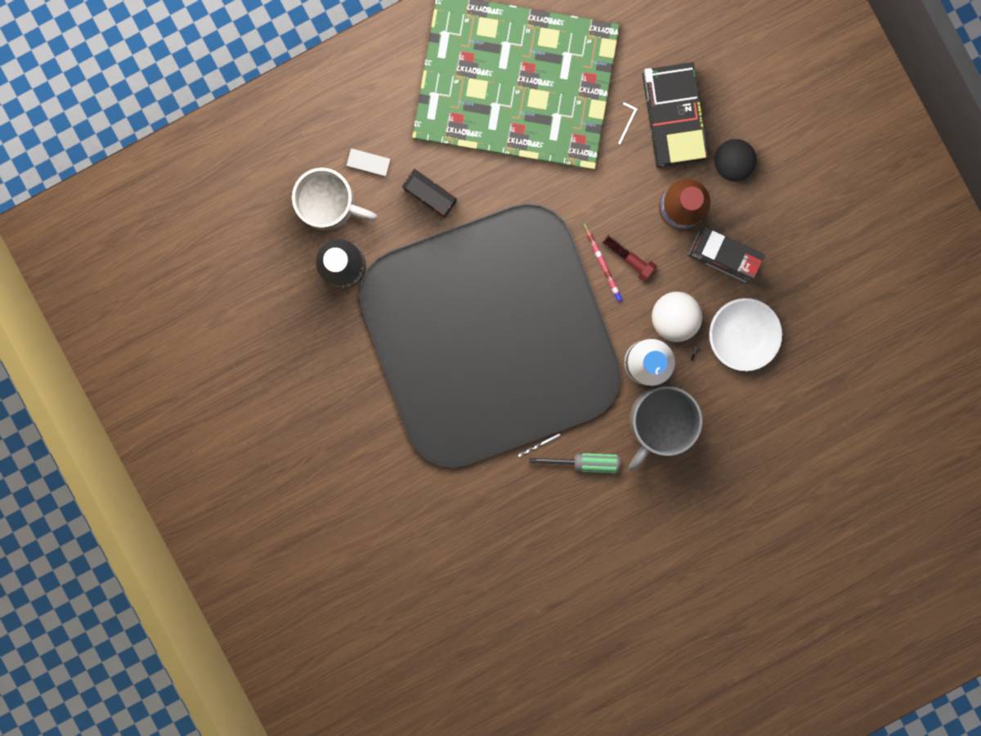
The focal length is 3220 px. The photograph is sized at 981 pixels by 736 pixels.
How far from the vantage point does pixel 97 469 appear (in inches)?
159.33

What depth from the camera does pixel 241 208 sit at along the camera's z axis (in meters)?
4.32

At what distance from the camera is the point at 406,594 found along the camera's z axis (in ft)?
14.17

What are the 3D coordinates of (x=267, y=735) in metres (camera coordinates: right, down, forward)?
(-0.299, 0.493, 4.319)

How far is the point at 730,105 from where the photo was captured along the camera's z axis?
14.171 ft

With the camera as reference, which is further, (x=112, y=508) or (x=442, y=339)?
(x=442, y=339)

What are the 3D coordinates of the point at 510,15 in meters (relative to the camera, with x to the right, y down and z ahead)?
(0.027, -0.471, 4.295)

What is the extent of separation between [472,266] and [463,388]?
16.5 cm

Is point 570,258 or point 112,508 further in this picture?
point 570,258

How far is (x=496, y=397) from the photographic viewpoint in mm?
4316

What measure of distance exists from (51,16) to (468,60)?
90.6cm

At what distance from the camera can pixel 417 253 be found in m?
4.32

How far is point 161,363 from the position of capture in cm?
431.9

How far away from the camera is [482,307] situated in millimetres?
4316

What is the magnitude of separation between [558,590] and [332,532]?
1.028 ft

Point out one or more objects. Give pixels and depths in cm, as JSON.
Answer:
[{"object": "ball", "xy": [735, 159], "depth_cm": 426.3}, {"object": "bowl", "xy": [745, 334], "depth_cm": 431.5}]

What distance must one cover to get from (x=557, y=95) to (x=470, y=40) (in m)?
0.14

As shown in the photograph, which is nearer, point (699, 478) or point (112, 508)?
point (112, 508)
